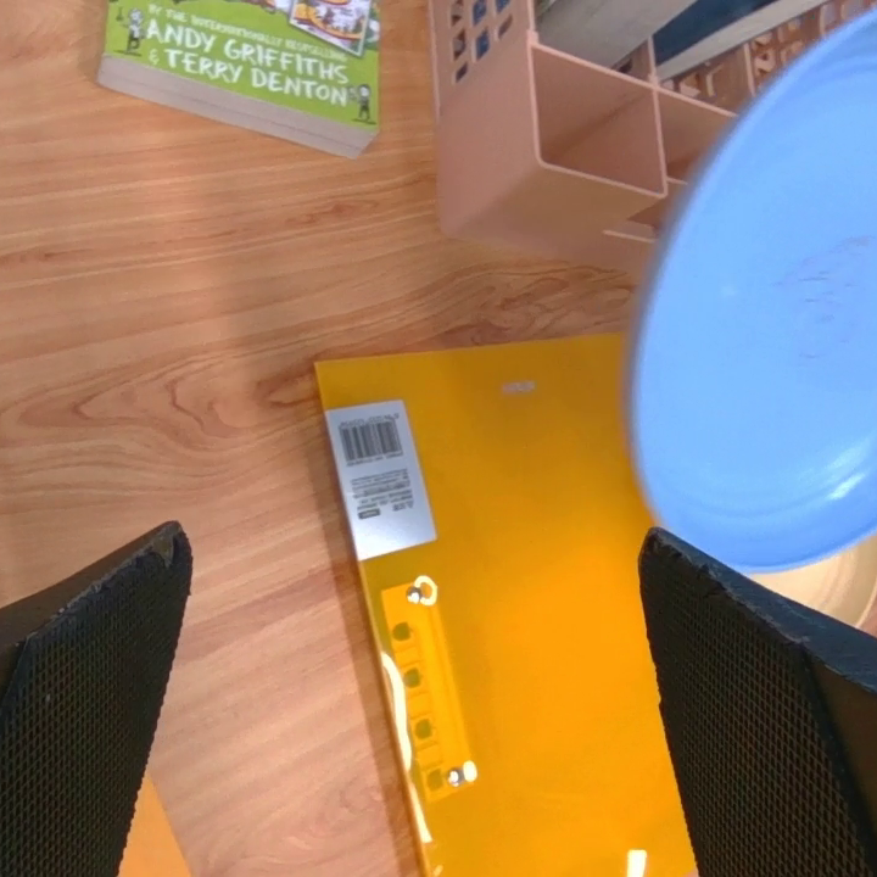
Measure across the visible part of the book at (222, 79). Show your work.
Real size ≈ 13.4 cm
Edge pixels: (98, 79), (378, 79)
Size in the image = 378 − 98 = 280 px
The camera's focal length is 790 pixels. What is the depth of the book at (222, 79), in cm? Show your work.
Depth = focal length × real size / size in the image = 790 × 13.4 / 280 = 37.8 cm
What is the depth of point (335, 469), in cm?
38.4
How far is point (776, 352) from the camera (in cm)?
27.2
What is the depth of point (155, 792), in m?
0.32
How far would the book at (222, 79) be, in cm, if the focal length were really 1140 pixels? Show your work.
Depth = focal length × real size / size in the image = 1140 × 13.4 / 280 = 54.6 cm
